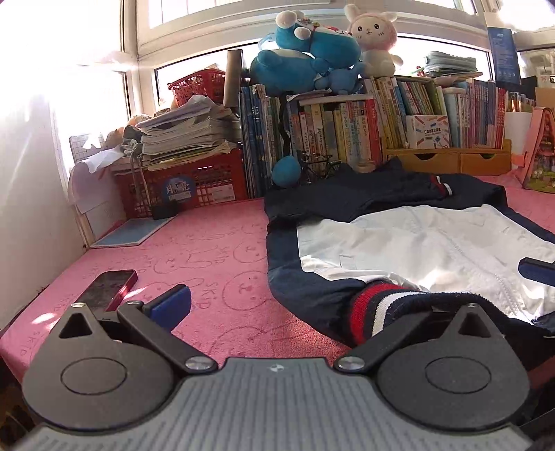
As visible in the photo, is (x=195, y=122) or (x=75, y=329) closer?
(x=75, y=329)

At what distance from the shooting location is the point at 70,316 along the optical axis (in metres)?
0.068

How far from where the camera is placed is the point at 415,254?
271mm

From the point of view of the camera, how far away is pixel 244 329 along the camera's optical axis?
23.1 centimetres

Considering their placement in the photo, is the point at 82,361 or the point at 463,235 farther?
the point at 463,235

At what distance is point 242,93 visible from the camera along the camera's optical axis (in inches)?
22.52

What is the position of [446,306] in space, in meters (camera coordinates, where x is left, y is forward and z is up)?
(-0.069, 0.084, -0.033)

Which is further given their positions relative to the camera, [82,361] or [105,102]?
[105,102]

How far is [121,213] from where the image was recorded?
657 millimetres

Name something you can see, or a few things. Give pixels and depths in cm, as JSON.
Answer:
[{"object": "pink cover", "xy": [194, 263], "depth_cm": 37.4}, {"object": "red phone", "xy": [107, 288], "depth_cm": 30.4}]

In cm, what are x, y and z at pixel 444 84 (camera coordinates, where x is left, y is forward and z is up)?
(-51.0, 57.7, 42.6)

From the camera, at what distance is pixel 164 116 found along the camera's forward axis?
56.0 cm

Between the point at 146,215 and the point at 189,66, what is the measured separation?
538 mm

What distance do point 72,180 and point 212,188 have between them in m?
0.359

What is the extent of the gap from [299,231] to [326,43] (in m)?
0.510

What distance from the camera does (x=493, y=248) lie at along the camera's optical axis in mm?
255

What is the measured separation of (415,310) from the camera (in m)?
0.088

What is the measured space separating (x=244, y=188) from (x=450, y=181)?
0.497 m
